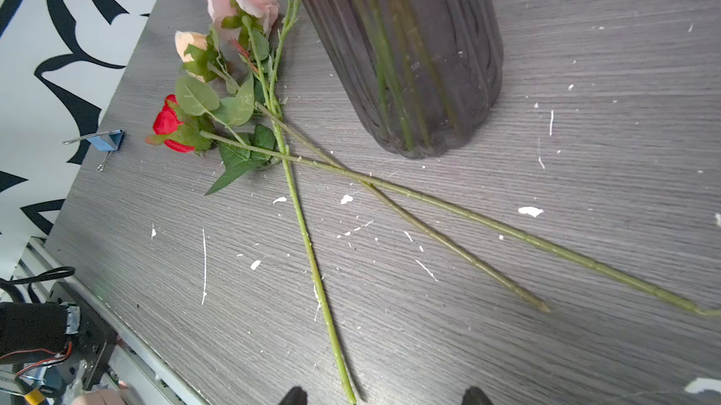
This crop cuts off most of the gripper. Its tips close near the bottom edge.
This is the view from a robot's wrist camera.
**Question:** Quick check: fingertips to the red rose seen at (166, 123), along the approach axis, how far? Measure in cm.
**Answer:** 26.7

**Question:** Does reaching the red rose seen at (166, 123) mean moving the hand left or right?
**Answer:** left

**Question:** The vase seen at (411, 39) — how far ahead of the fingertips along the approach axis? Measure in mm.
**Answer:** 105

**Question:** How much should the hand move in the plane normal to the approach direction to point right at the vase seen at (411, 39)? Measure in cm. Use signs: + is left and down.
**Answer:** -1.3, -10.8

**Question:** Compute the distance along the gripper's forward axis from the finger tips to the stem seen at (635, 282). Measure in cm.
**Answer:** 5.3

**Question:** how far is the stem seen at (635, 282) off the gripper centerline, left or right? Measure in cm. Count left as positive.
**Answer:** -12.5

